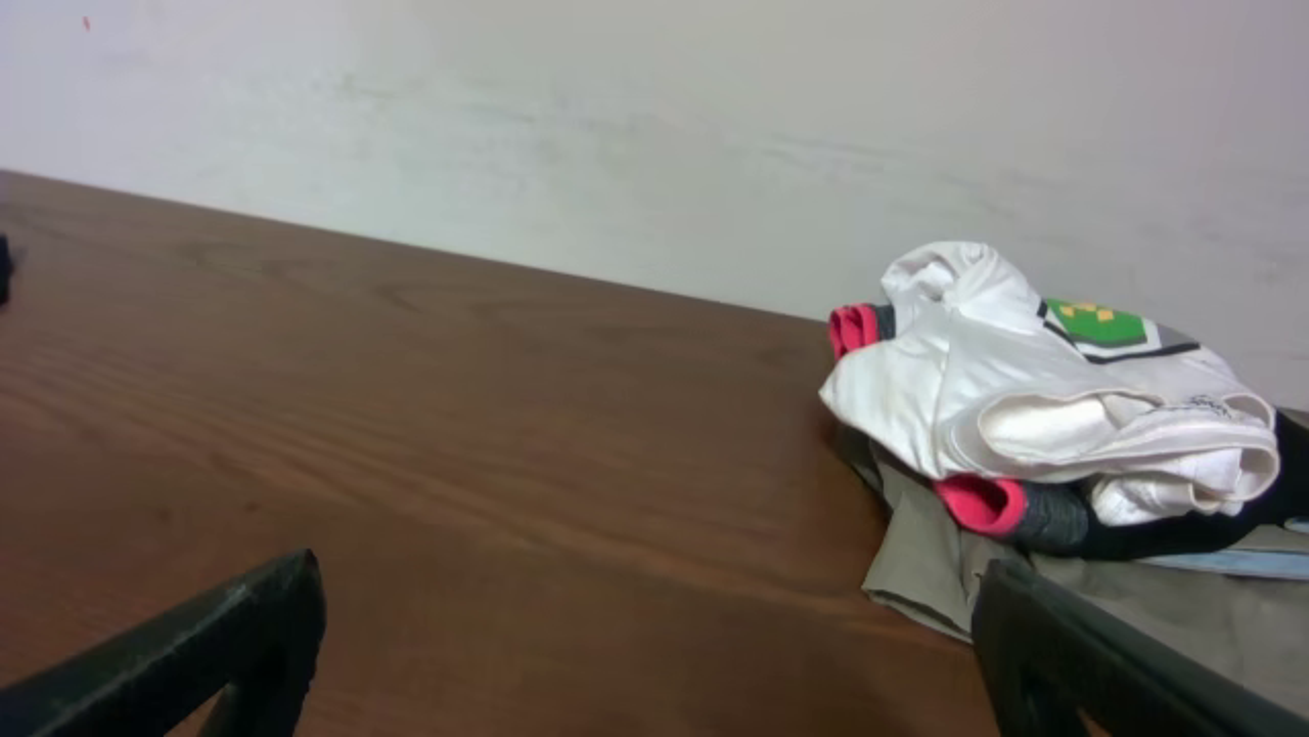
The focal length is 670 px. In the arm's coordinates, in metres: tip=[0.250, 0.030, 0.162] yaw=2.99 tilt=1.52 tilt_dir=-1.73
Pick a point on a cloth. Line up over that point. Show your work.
Cloth: pixel (1230, 621)
Going straight down, the gripper lands: below the image
Gap right in the image ≈ 0.271 m
Gap up in the image ≈ 0.144 m
Image right, in the arm's axes = (cos(yaw), sin(yaw)) = (cos(2.99), sin(2.99)) = (-0.989, 0.151)
Image up, in the arm's axes = (-sin(yaw), cos(yaw)) = (-0.151, -0.989)
Move = gap right · image right + gap up · image up = 0.271 · (-0.989, 0.151) + 0.144 · (-0.151, -0.989) = (-0.290, -0.101) m
New position = tip + move = (0.250, 0.030) + (-0.290, -0.101) = (-0.040, -0.071) m
Distance to move = √((-0.290)² + (-0.101)²) = 0.307 m
Lined up already (within 0.02 m)? 0.307 ≥ 0.02, so no
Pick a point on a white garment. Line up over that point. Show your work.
White garment: pixel (992, 396)
Going straight down, the gripper lands: below the image
Gap right in the image ≈ 0.178 m
Gap up in the image ≈ 0.222 m
Image right, in the arm's axes = (cos(yaw), sin(yaw)) = (cos(2.99), sin(2.99)) = (-0.989, 0.151)
Image up, in the arm's axes = (-sin(yaw), cos(yaw)) = (-0.151, -0.989)
Move = gap right · image right + gap up · image up = 0.178 · (-0.989, 0.151) + 0.222 · (-0.151, -0.989) = (-0.210, -0.193) m
New position = tip + move = (0.250, 0.030) + (-0.210, -0.193) = (0.040, -0.163) m
Distance to move = √((-0.210)² + (-0.193)²) = 0.285 m
Lined up already (within 0.02 m)? 0.285 ≥ 0.02, so no
